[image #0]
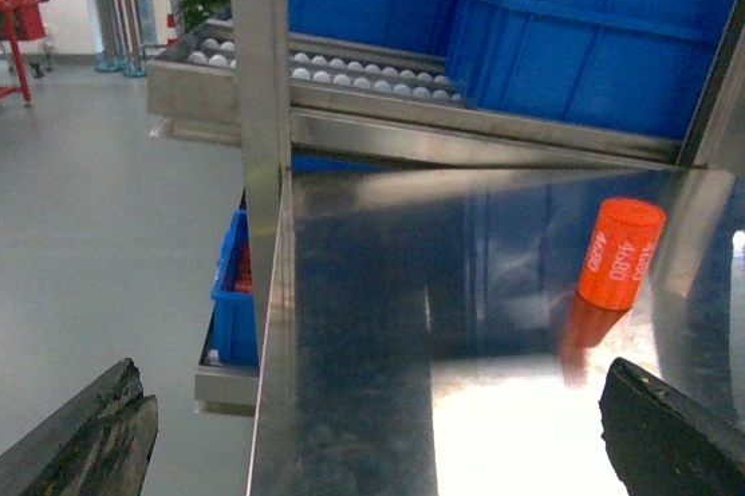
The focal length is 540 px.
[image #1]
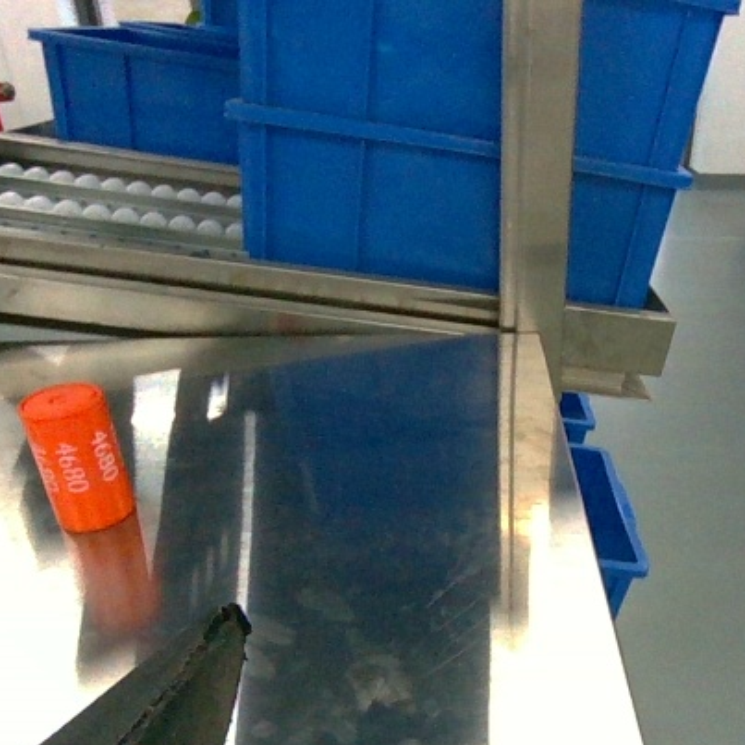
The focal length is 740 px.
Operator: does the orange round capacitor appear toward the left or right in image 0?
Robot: right
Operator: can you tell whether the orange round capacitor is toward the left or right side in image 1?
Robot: left
